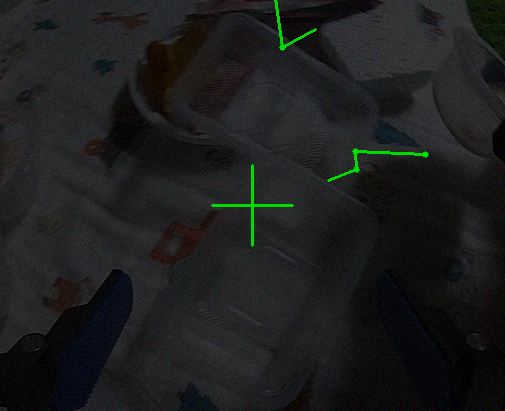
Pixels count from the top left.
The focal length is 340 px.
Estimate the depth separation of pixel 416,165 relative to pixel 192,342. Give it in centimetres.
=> 3.8 centimeters farther.
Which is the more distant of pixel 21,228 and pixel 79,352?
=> I think pixel 21,228.
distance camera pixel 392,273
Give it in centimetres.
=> It's roughly 10.8 centimeters from the lens.
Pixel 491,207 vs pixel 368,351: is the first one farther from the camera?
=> yes
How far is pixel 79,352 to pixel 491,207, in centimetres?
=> Looks like 20.5 centimeters.
